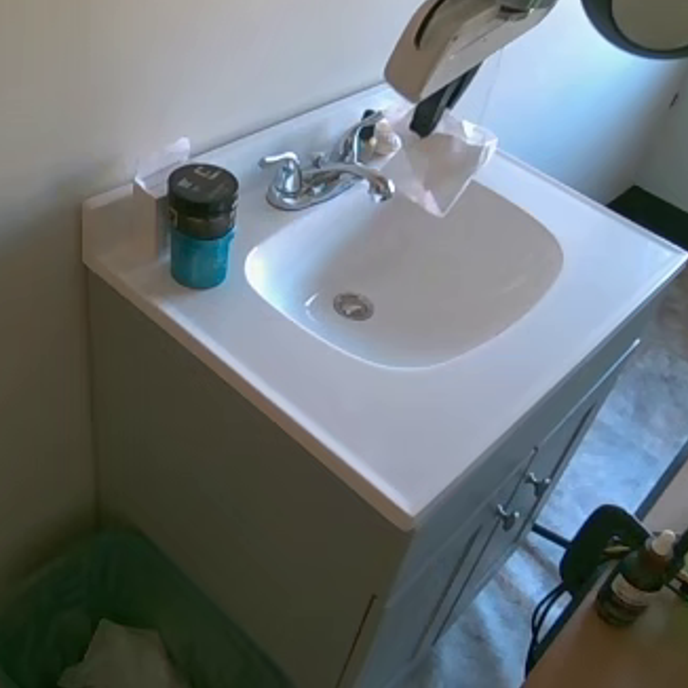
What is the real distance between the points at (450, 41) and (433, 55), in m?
0.016
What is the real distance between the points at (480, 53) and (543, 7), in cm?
6.6
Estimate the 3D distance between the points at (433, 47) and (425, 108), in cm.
14.3
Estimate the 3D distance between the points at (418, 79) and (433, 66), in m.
0.014
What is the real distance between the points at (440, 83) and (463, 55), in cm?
2.7
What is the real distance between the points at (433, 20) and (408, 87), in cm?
5.5
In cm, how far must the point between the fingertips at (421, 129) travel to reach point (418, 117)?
2.3
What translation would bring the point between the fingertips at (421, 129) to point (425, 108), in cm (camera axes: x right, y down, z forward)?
-0.2, -1.1, -3.5
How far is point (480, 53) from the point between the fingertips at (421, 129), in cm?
11.4
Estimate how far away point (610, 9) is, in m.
0.497
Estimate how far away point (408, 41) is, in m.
0.604
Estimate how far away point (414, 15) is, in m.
0.594
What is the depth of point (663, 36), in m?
0.492
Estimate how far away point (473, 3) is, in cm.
60.3
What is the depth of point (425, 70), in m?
0.607
